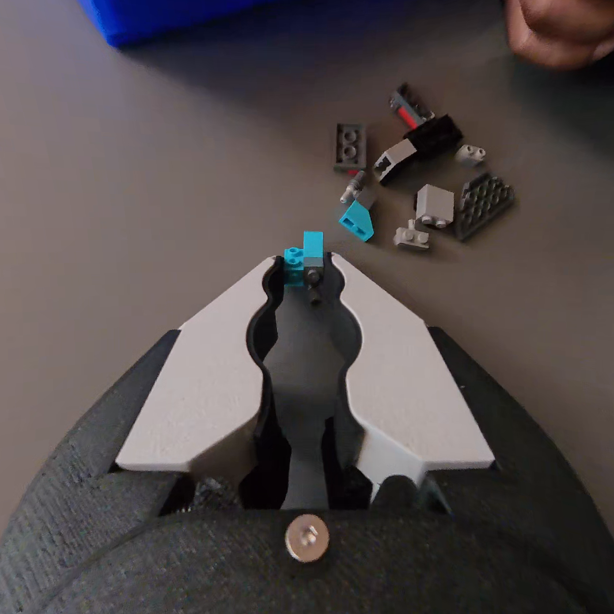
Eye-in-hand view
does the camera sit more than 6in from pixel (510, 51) Yes.
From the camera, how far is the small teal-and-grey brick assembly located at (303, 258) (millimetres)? Depth: 141mm.
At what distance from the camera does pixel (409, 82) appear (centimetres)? That's 19.7cm.
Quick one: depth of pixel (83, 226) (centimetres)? 13.5cm or so.
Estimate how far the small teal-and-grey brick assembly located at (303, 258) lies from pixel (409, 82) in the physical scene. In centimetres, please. Close to 13.4cm.
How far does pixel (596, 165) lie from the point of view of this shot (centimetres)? It's 23.2cm away.
